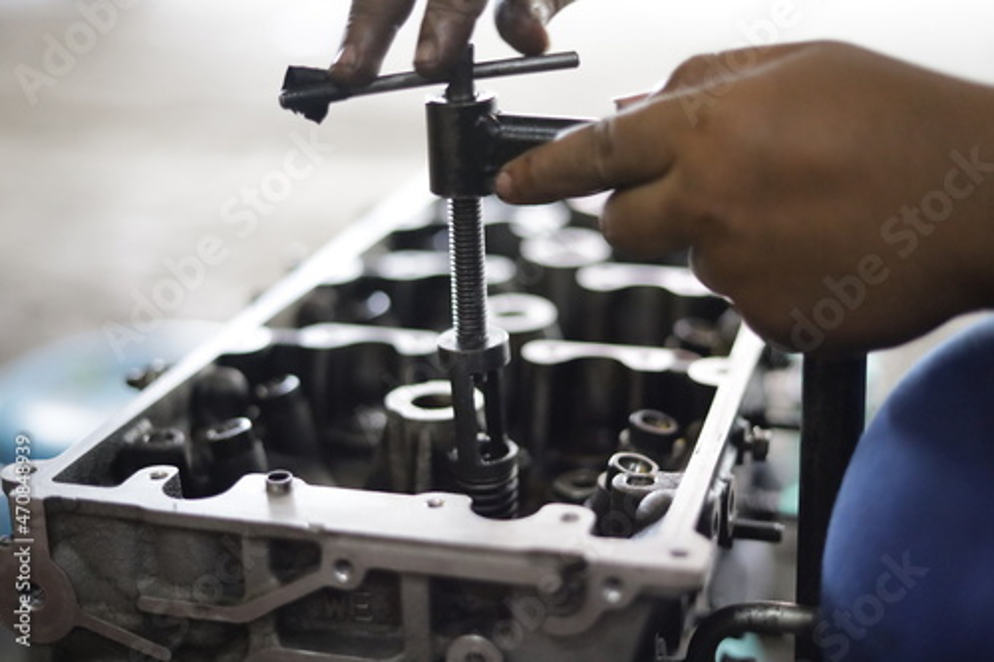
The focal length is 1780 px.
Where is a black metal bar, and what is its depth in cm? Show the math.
Pixel: (408, 80)
Edge pixels: (281, 96), (579, 60)
Span in pixels = sqrt((579 - 281)^2 + (96 - 60)^2) = 300 px
Physical span ≈ 11.4 cm
Distance from the camera = focal length * physical span / span in pixels = 1780 * 11.4 / 300 = 67.6 cm
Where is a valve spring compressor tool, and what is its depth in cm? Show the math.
Pixel: (464, 185)
Edge pixels: (468, 46), (499, 515)
Span in pixels = sqrt((499 - 468)^2 + (515 - 46)^2) = 470 px
Physical span ≈ 18.2 cm
Distance from the camera = focal length * physical span / span in pixels = 1780 * 18.2 / 470 = 68.9 cm
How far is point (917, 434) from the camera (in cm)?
64.7
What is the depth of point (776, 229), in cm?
61.5
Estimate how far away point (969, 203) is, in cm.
60.7
